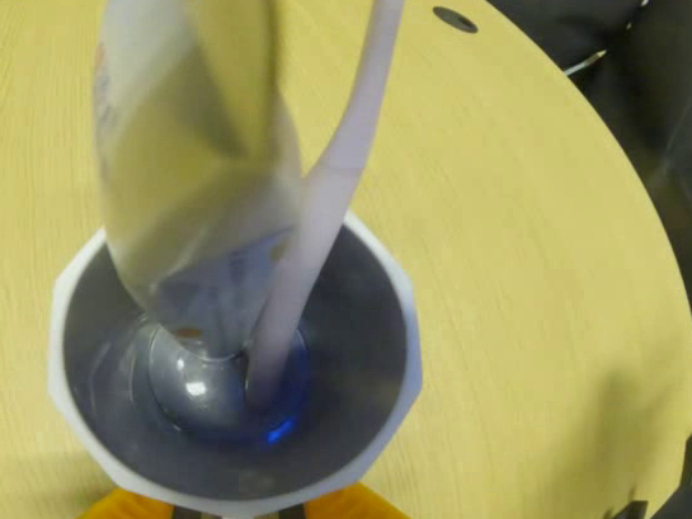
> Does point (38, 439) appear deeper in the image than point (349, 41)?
no
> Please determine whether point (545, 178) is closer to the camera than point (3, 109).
no
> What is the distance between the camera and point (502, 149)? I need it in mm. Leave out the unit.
298
